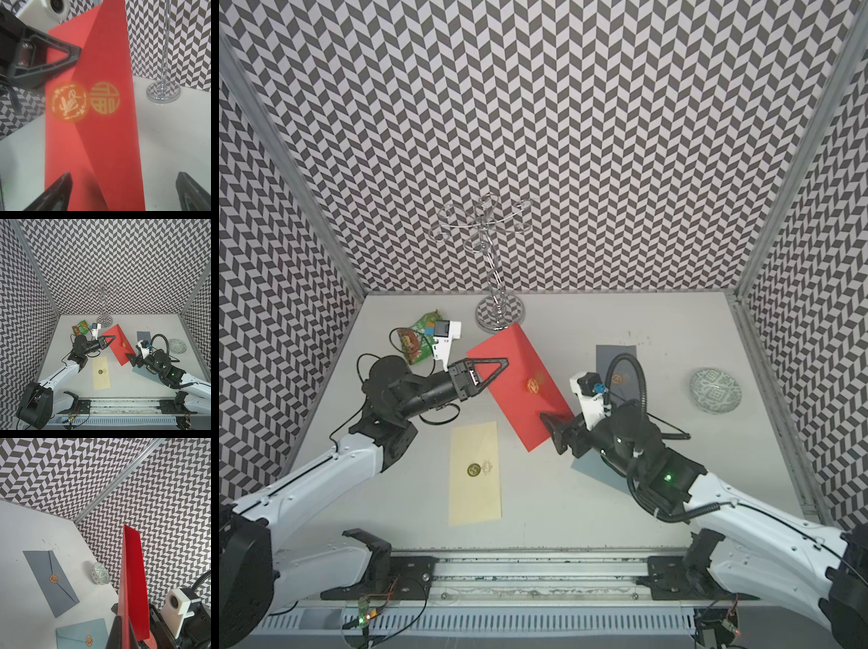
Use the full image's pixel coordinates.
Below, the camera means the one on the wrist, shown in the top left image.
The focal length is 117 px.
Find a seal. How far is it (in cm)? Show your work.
Pixel: (68, 101)
Edges: (62, 121), (77, 82)
Size in pixels = sqrt((77 - 62)^2 + (121 - 82)^2) = 42 px
Physical size: about 3.9 cm
Depth = focal length * physical size / size in pixels = 117 * 3.9 / 42 = 10.9 cm
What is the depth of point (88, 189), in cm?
11.2
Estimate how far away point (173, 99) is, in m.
0.48
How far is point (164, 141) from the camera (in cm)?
35.2
